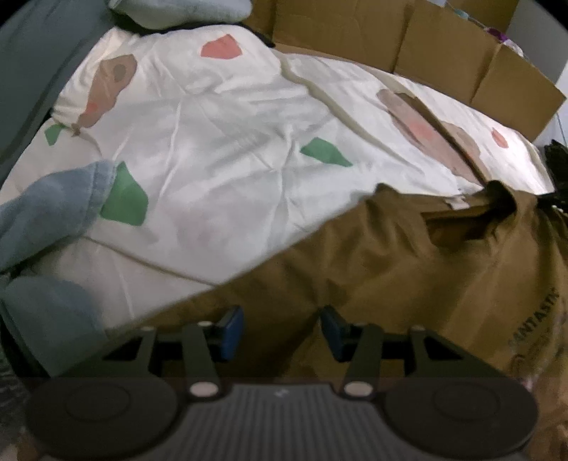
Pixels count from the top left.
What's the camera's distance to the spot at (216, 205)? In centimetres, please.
Maybe 21 cm.

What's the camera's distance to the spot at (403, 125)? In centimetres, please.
Maybe 31 cm.

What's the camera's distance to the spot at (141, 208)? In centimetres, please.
Maybe 20 cm.

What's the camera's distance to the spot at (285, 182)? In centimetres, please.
Maybe 24 cm.

